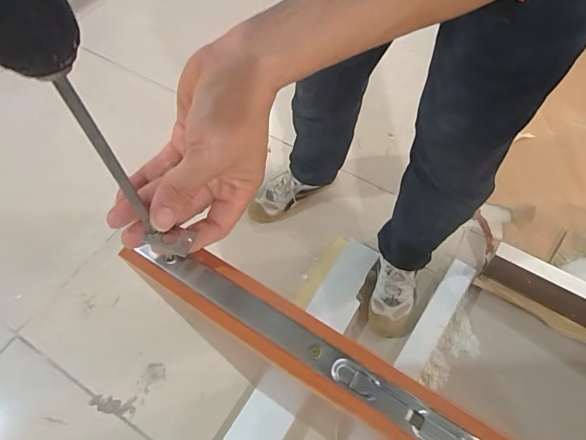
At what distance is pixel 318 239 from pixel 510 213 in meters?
0.55

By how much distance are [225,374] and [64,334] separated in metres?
0.41

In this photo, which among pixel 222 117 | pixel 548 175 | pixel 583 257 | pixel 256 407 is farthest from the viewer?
pixel 548 175

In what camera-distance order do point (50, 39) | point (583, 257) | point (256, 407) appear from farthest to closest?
point (583, 257) > point (256, 407) > point (50, 39)

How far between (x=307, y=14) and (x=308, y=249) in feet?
2.80

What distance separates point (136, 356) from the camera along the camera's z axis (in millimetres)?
958

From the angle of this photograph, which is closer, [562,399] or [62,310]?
[562,399]

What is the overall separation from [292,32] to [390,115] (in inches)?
42.22

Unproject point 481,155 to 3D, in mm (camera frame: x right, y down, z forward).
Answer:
(273, -93, 555)

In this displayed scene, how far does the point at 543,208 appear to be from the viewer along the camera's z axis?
1.08 metres

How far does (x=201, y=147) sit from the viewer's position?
254 millimetres

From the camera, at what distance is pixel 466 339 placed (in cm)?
92.6

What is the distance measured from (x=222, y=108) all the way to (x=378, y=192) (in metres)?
0.94

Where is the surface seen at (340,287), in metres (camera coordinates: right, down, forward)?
(0.119, 0.166, 0.973)

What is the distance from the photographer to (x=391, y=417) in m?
0.24

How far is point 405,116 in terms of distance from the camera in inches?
48.83

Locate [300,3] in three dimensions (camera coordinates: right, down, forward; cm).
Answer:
(0.5, -14.1, 25.5)

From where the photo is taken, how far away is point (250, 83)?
252 mm

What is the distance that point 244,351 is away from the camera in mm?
914

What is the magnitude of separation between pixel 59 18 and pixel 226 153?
0.11 meters

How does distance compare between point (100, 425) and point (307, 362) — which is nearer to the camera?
point (307, 362)

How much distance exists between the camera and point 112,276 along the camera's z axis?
1.07m
